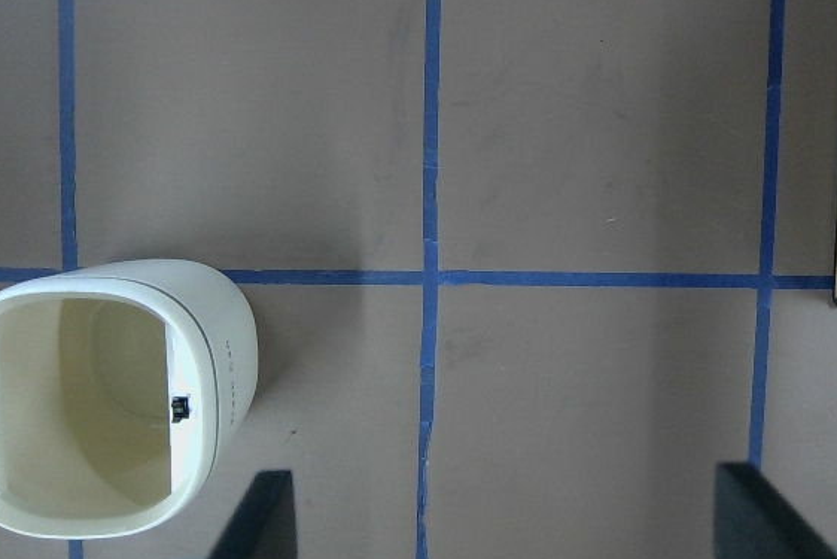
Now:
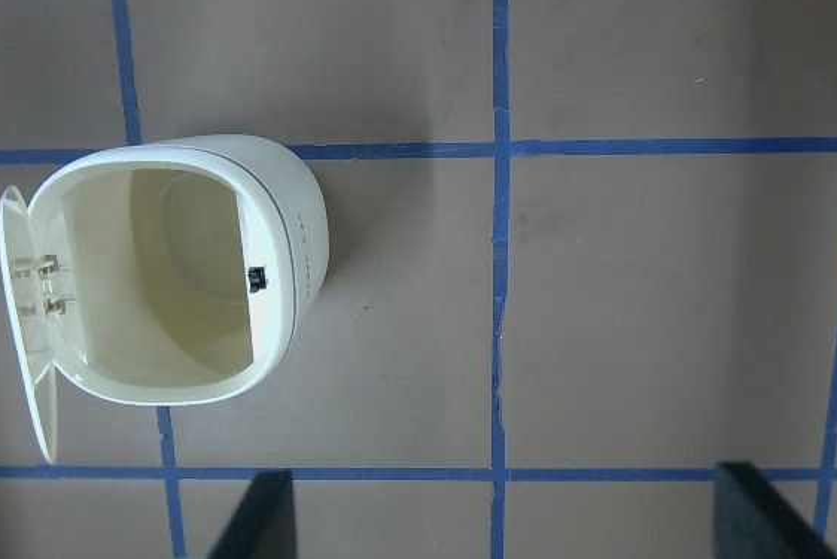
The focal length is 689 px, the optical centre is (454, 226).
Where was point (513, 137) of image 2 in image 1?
[441, 267]
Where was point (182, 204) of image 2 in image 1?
[112, 326]
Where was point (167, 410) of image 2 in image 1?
[80, 543]
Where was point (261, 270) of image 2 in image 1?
[185, 400]
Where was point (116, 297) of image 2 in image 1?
[36, 422]
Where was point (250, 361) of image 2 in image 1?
[169, 492]
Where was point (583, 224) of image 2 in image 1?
[506, 351]
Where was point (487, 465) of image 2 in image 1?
out of view
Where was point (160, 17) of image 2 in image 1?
[106, 145]
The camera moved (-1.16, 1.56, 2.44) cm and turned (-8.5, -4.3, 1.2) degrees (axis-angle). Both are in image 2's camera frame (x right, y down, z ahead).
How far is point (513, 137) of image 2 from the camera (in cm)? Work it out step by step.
Match in image 1: (441, 267)
Lens distortion: small
With the camera's turn undone = (441, 267) rotated by (8.5, 4.3, -1.2) degrees = (493, 164)
Shift in y = 164 - 137 = 27 px
Pixels from centre = 164 - 226 = -62 px
Depth = (focal length × move down - pixels from centre × move ahead) / shift = (689 × 1.56 - (-62) × 2.44) / 27 = (1074.84 - (-151.28)) / 27 = 1226.12 / 27 = 45.4 cm
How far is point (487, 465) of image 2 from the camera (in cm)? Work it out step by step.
Match in image 1: out of view, so can't triangulate
Estimated depth ≈ 50.3 cm
